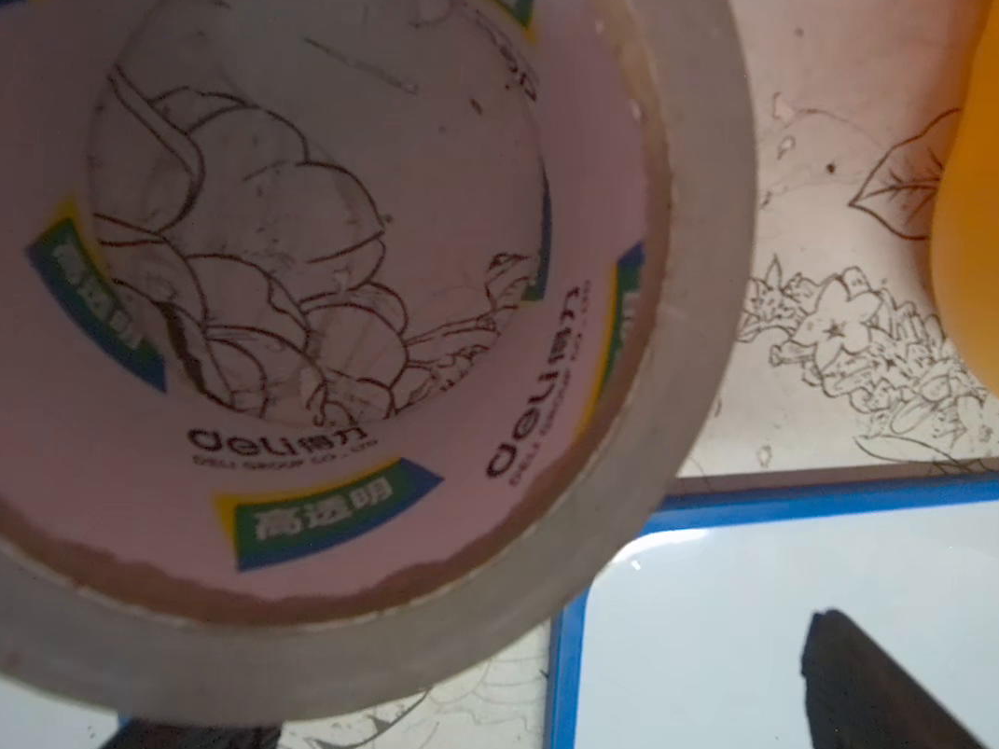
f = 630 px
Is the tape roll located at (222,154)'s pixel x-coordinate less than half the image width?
Yes.

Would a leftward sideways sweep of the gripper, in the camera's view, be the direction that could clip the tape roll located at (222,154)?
Yes.

